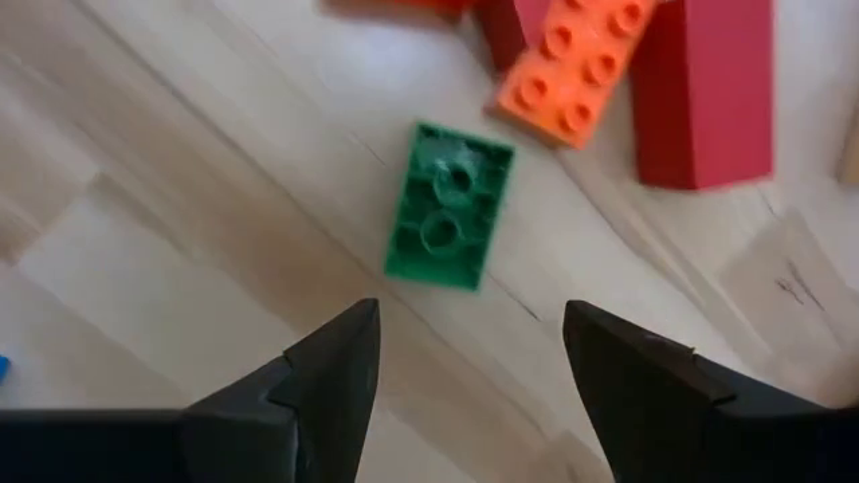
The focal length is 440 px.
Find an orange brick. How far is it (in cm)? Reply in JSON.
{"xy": [579, 67], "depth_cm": 13.2}
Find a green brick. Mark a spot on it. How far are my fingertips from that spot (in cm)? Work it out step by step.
Where the fingertips would meet: pixel (481, 318), depth ≈ 10.9 cm
Green brick: pixel (450, 205), depth ≈ 13.6 cm
Forward = object depth - fingertip depth = 13.6 - 10.9 = 2.7 cm
Right of the fingertips ≈ -0.7 cm
Down from the fingertips ≈ -3.0 cm
Total distance = √(forward² + right² + down²) = √(2.7² + (-0.7)² + (-3.0)²) = 4.1 cm
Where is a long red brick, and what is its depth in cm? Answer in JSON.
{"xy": [702, 91], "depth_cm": 13.2}
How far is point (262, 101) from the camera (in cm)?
14.2
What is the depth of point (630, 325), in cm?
9.0
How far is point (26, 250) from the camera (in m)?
0.141
